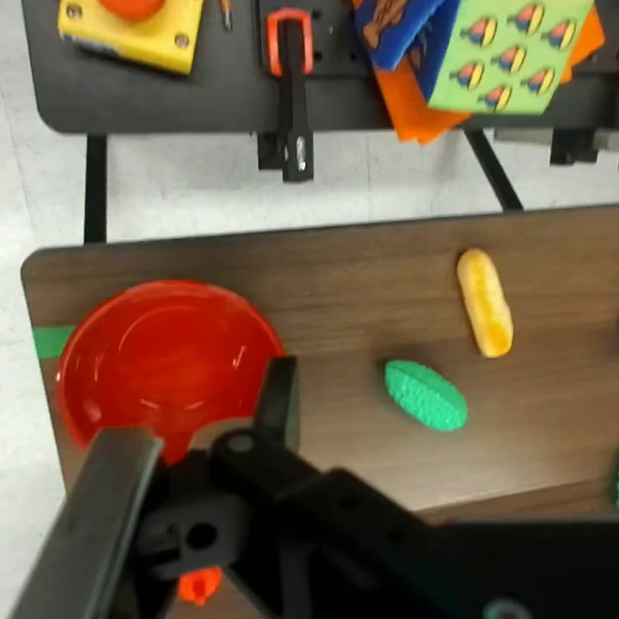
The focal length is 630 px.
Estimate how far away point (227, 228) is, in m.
1.143
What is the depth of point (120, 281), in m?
0.463
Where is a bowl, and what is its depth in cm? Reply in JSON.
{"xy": [170, 352], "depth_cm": 49.0}
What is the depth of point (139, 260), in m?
0.462
